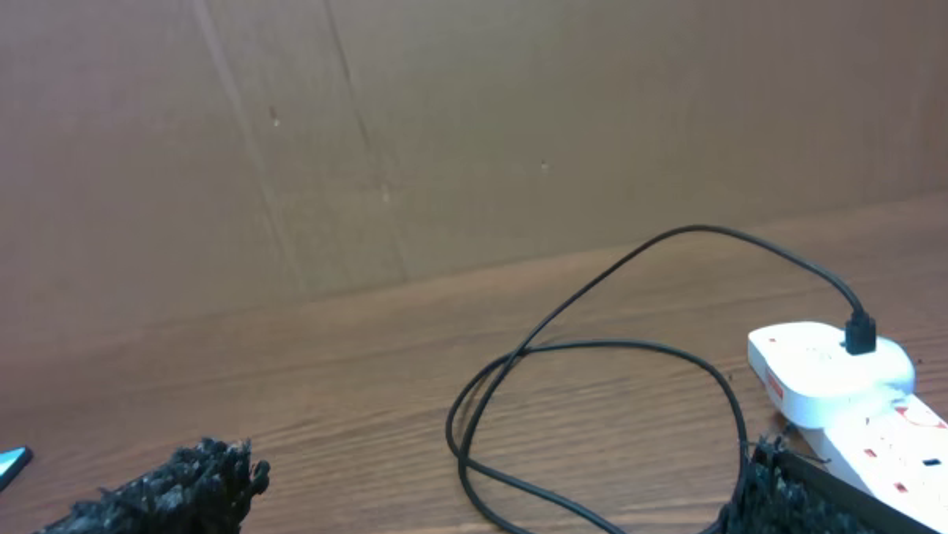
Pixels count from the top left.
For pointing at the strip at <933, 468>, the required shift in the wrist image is down.
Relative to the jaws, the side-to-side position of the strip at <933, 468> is 212 millimeters right.
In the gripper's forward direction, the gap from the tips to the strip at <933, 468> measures 118 millimeters.
